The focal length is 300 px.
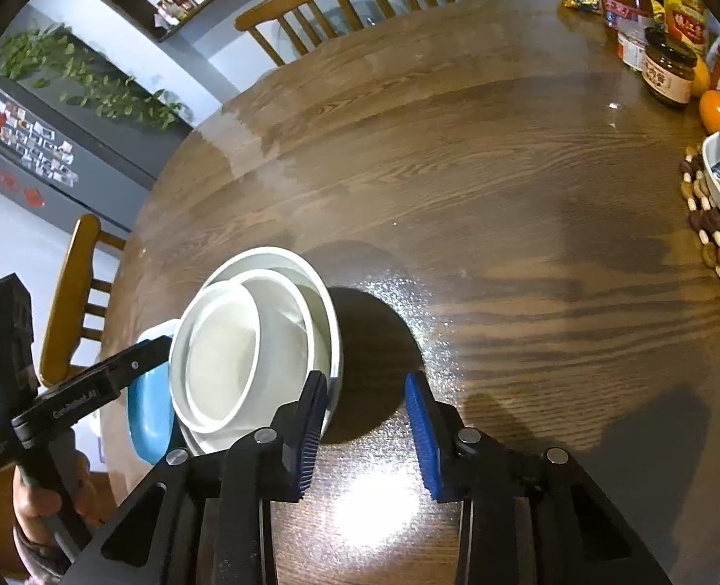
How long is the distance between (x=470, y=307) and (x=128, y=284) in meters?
0.555

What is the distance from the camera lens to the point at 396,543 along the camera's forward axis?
13.2cm

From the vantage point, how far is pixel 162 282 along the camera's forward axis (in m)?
0.355

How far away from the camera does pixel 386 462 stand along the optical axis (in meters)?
0.156

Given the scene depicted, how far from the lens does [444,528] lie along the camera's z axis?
0.126 meters

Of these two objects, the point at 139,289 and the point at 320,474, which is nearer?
the point at 320,474

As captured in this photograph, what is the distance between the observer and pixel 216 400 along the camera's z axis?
0.502 ft

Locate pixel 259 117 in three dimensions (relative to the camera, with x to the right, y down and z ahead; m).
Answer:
(-0.159, -0.277, 0.397)

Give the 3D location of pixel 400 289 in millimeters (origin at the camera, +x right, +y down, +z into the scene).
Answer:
(26, -2, 191)

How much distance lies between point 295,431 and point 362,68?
1.365ft

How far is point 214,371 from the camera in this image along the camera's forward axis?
16.2 centimetres

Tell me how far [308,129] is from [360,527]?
0.379 m

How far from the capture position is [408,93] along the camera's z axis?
0.851 feet

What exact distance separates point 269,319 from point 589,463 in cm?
18.6

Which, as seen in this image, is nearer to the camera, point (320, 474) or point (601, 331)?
point (601, 331)

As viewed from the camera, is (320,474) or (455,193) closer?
(320,474)

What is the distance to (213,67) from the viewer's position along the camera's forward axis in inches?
40.51

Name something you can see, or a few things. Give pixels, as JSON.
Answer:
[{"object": "white bowls", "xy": [250, 338]}]
